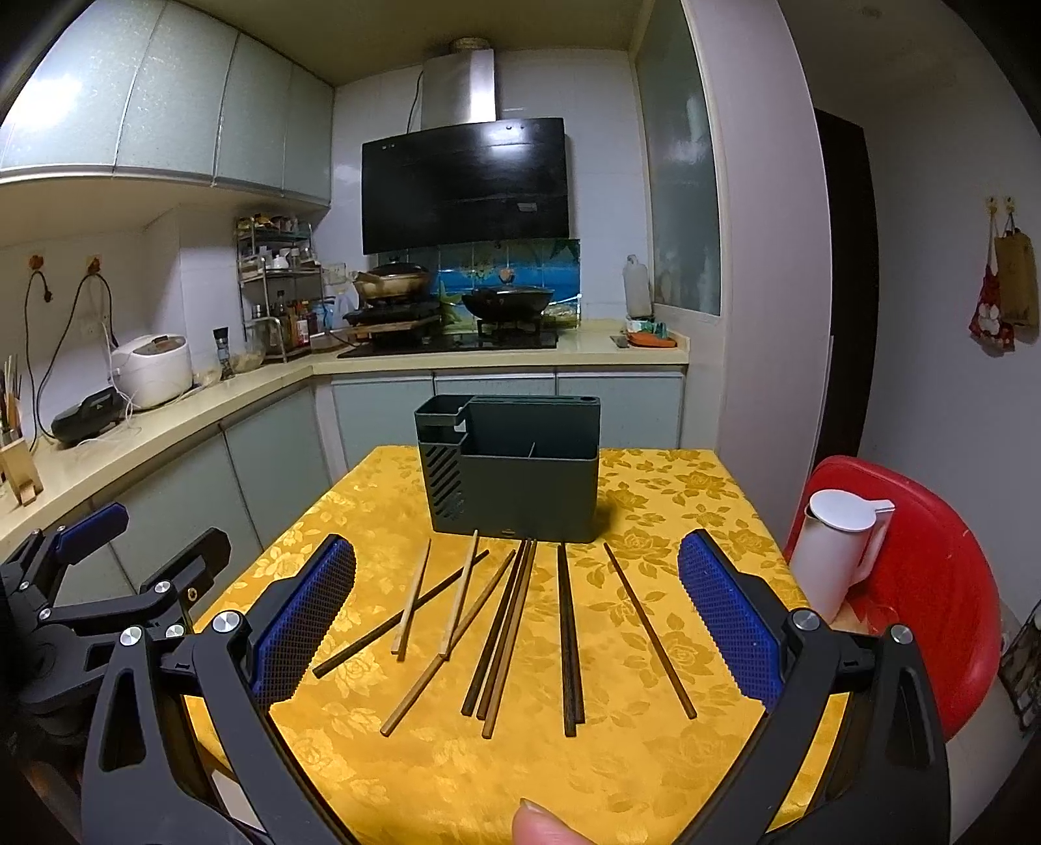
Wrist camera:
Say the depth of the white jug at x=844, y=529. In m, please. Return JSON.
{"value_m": 0.449}
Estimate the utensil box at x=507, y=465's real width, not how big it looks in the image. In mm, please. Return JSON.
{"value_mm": 207}
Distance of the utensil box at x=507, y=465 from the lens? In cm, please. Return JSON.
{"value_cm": 45.1}
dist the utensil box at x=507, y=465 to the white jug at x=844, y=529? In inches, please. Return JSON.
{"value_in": 20.8}
